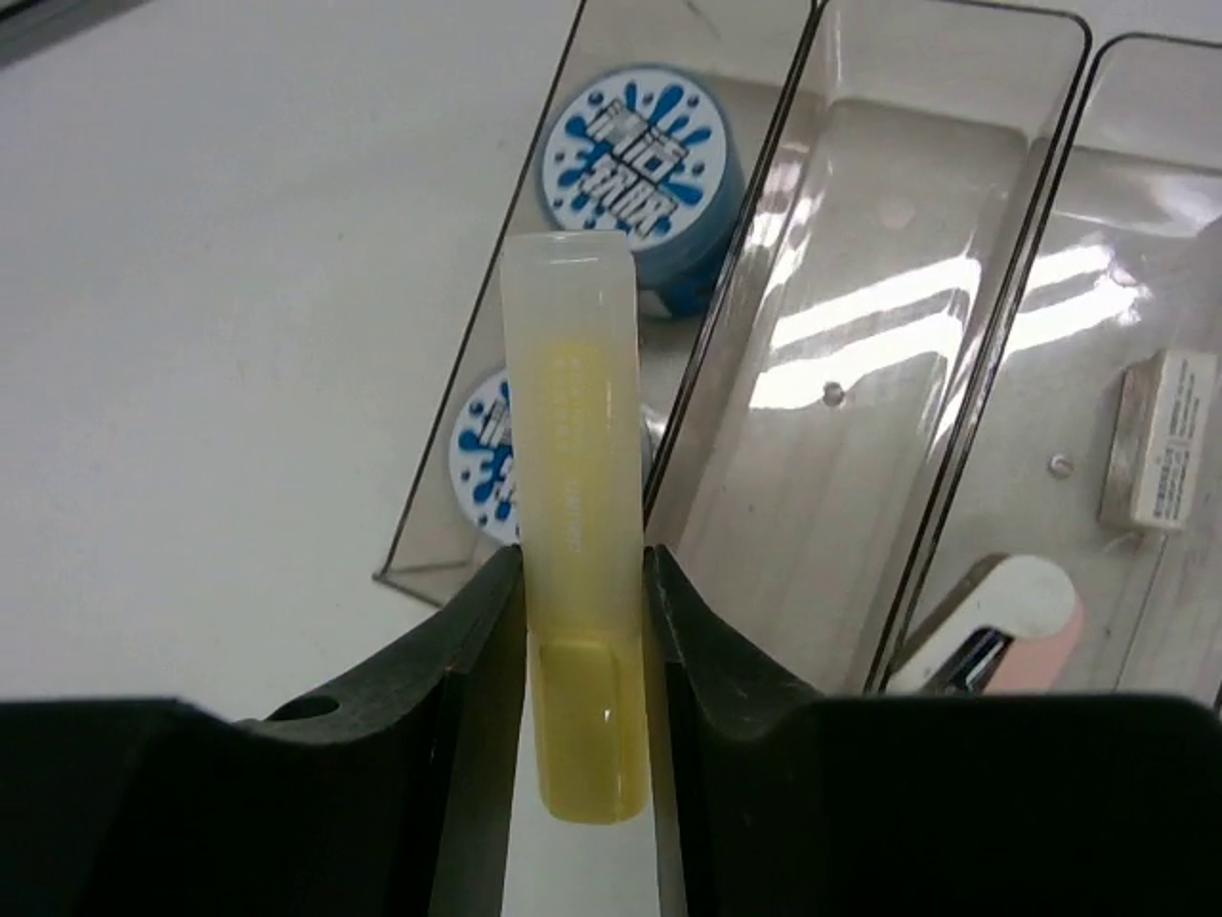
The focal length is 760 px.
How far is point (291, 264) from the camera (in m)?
0.354
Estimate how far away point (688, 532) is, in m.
0.289
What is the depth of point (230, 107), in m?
0.375
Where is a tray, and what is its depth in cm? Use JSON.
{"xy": [923, 134], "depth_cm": 28.0}
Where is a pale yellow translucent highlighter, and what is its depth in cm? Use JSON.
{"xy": [566, 281], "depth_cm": 12.8}
